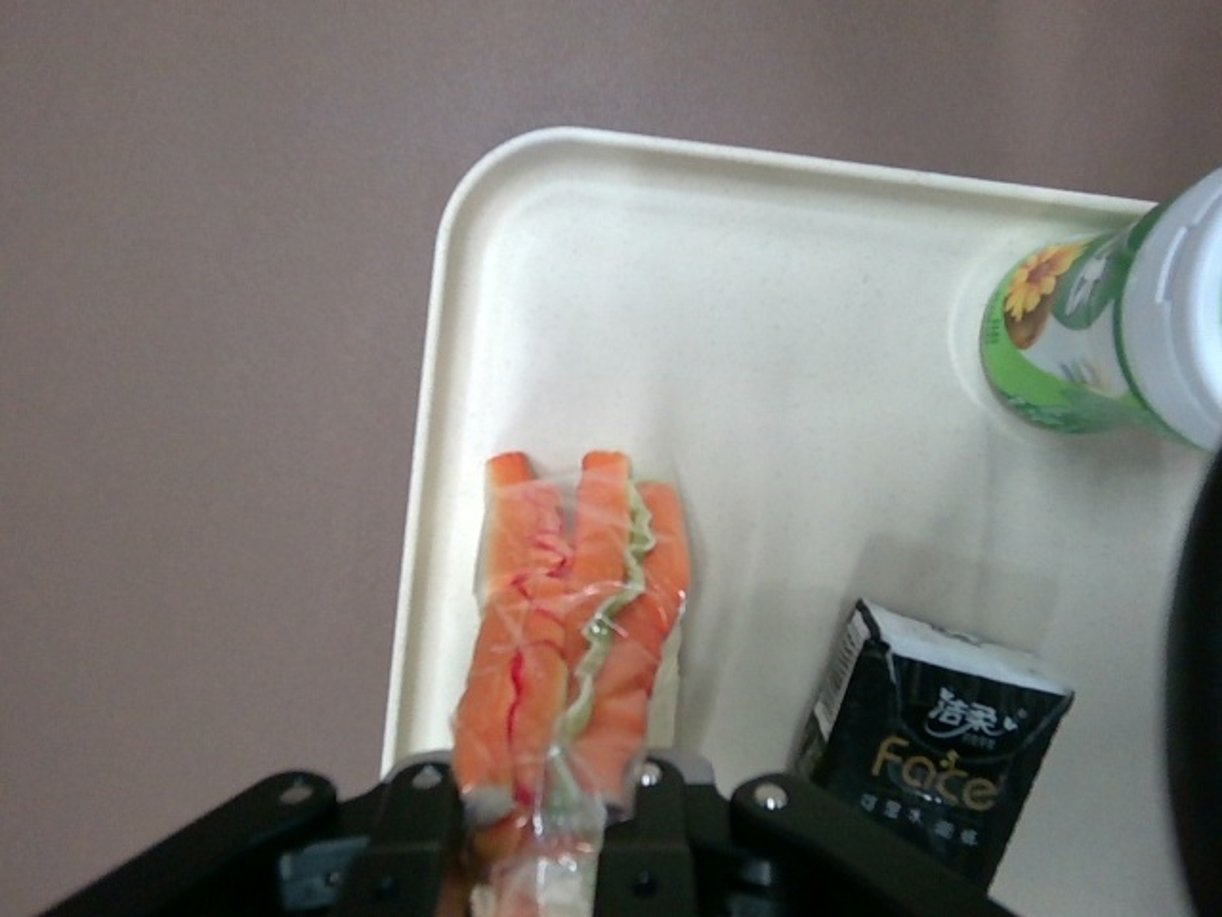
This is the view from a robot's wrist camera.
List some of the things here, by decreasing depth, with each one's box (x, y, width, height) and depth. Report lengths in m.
white tray: [384, 130, 821, 785], 0.200 m
green white plastic canister: [981, 170, 241, 281], 0.132 m

